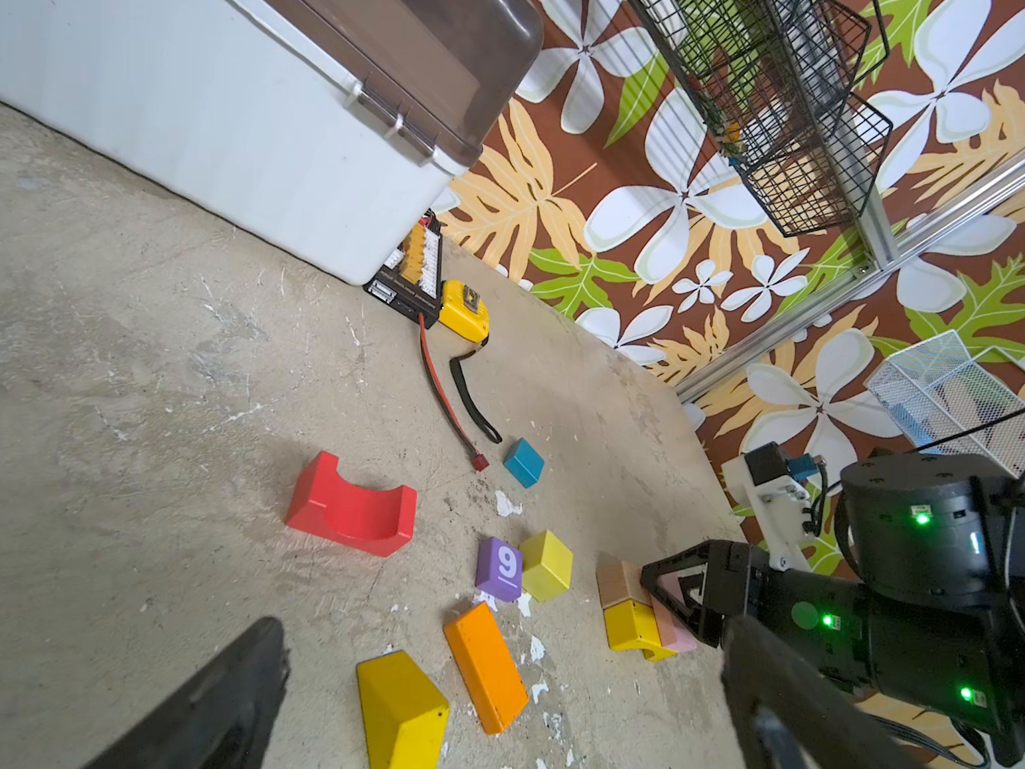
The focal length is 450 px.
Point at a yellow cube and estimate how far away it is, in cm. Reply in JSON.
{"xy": [550, 558], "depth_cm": 31.5}
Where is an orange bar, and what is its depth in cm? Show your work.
Position in the image: (492, 677)
Edges: (464, 679), (512, 659)
Size in pixels = sqrt((512 - 464)**2 + (679 - 659)**2) = 52 px
Actual size ~ 3.1 cm
Distance = focal length * actual size / size in pixels = 450 * 3.1 / 52 = 26.8 cm
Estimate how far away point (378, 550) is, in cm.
25.4
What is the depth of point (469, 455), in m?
0.361
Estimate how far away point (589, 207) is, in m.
0.592
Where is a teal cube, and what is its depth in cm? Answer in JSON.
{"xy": [523, 461], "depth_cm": 38.1}
